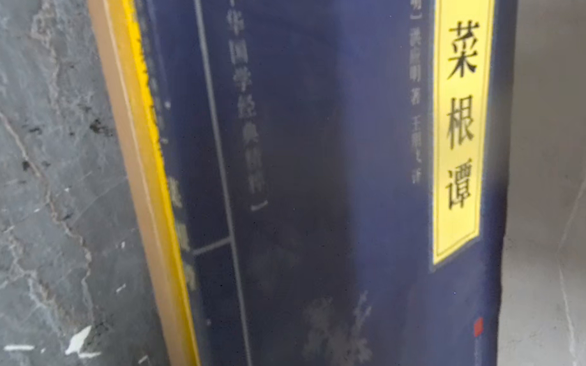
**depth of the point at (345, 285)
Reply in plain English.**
I'd estimate 12.8 centimetres.

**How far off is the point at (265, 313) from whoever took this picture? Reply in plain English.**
Estimated at 11.0 centimetres.

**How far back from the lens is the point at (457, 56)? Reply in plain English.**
Approximately 14.3 centimetres.

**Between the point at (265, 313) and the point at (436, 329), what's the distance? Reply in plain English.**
Estimated: 8.7 centimetres.

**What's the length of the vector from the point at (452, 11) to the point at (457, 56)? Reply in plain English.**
Just about 1.4 centimetres.

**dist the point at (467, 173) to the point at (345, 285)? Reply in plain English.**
About 6.8 centimetres, straight-line.

